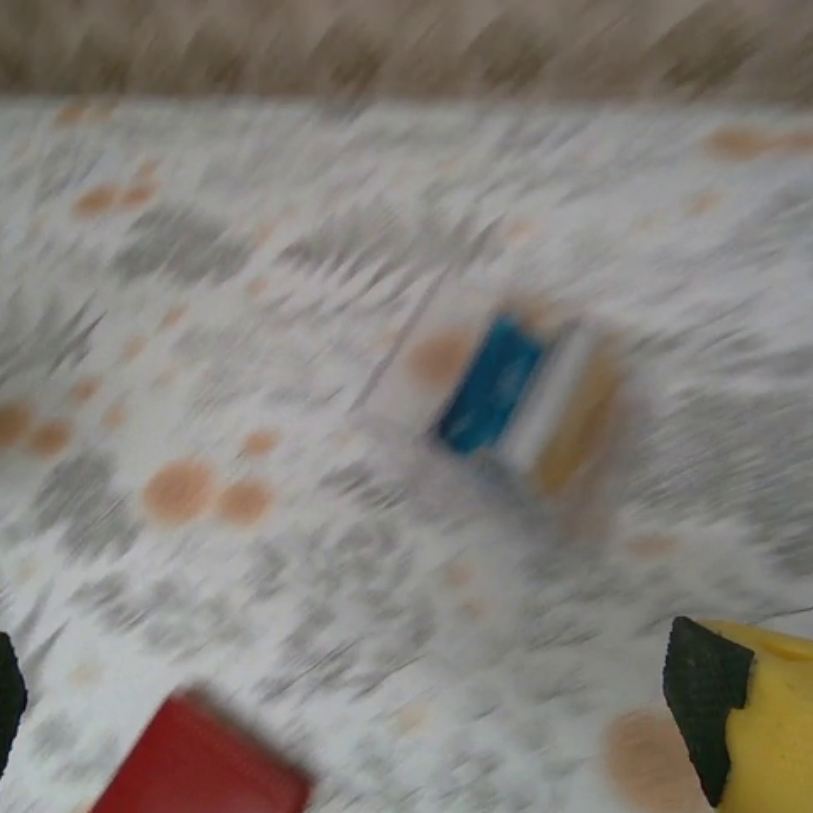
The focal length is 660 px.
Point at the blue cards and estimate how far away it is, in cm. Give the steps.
Pixel: (483, 387)
Edge pixels: (465, 375), (519, 406)
Span in pixels = sqrt((519 - 465)^2 + (406 - 375)^2) = 62 px
Actual span: about 2.9 cm
Distance from the camera = focal length * actual span / span in pixels = 660 * 2.9 / 62 = 30.9 cm
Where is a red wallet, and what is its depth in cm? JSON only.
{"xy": [209, 776], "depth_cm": 27.3}
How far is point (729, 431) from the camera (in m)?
0.327
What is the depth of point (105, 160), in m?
0.616
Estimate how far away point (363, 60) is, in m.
0.578
